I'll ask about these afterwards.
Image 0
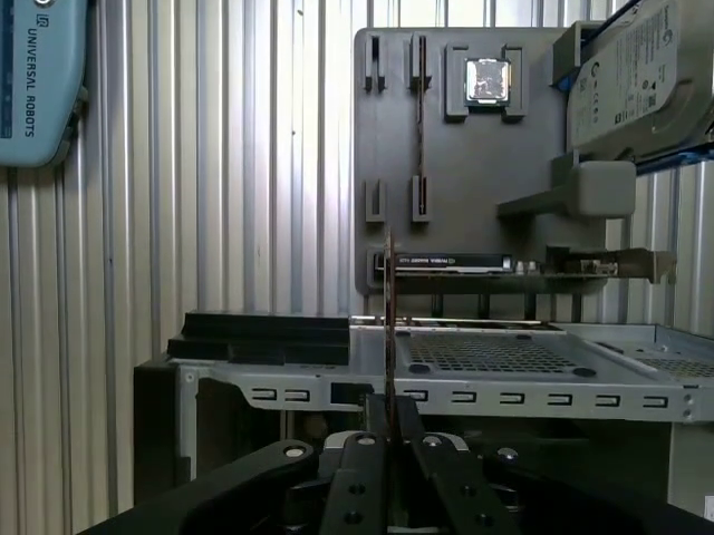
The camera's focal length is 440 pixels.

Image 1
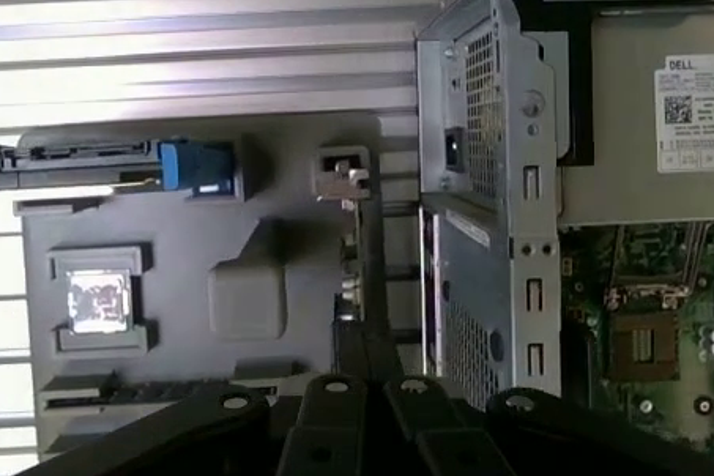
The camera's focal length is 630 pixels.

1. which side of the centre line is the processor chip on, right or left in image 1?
Left
